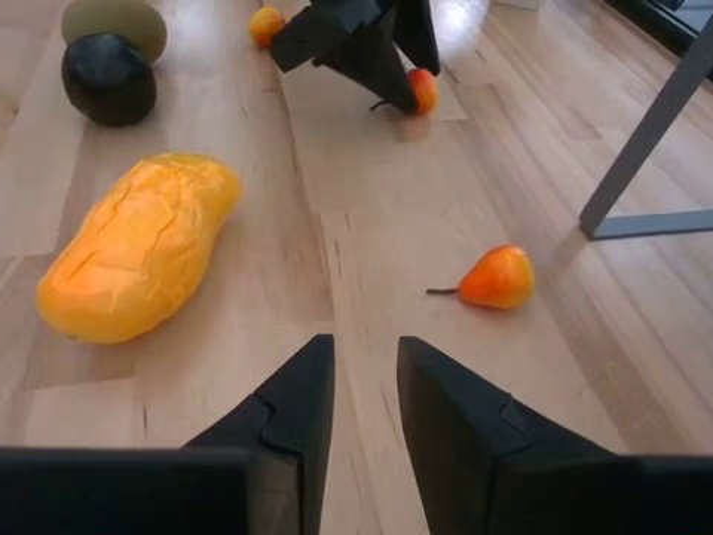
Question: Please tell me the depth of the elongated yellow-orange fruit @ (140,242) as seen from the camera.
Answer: 7.4 inches

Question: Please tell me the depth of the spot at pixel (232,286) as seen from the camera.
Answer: 9.5 inches

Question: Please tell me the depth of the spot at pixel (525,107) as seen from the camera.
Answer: 15.3 inches

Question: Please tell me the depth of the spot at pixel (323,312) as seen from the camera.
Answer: 9.4 inches

